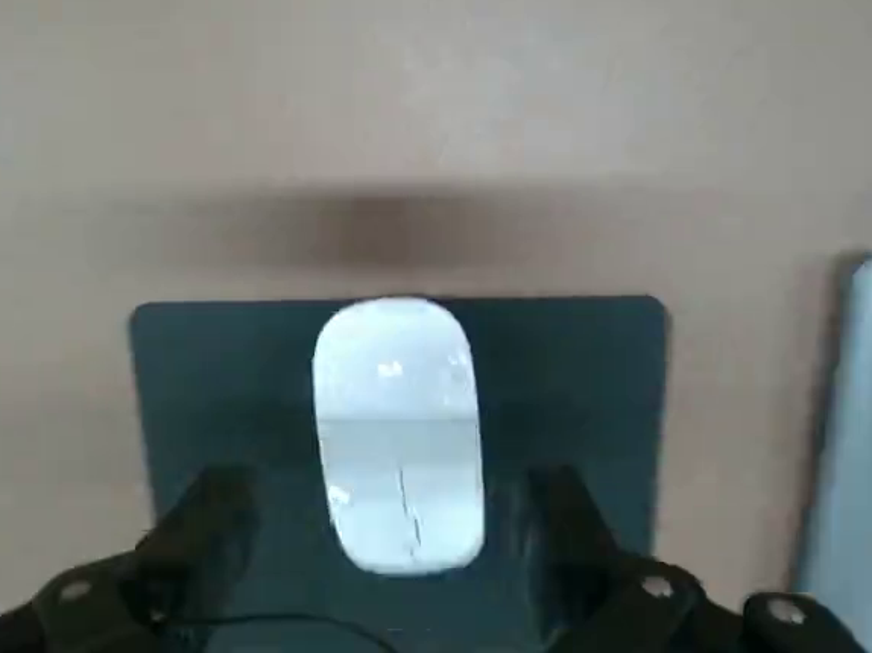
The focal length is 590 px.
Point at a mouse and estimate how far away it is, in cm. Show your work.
Pixel: (398, 439)
Edges: (318, 444), (479, 429)
Size in the image = √((479 - 318)² + (444 - 429)²) = 162 px
Actual size ≈ 5.7 cm
Depth = focal length × actual size / size in the image = 590 × 5.7 / 162 = 20.8 cm
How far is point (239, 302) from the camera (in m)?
0.22
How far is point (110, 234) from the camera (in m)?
0.22
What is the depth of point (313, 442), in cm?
23.4
